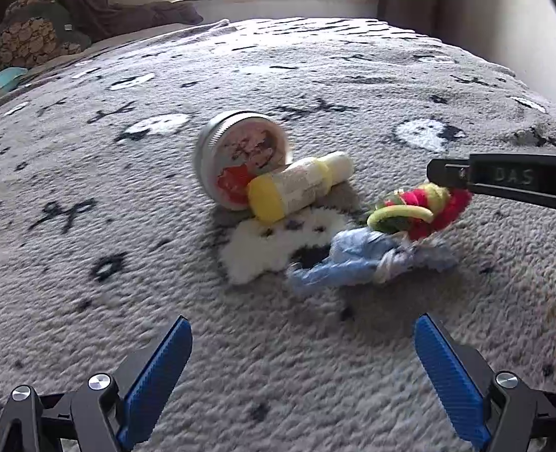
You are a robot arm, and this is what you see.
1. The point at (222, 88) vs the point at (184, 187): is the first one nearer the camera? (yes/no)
no
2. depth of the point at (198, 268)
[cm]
about 18.0 cm
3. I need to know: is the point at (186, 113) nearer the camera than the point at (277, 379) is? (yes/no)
no
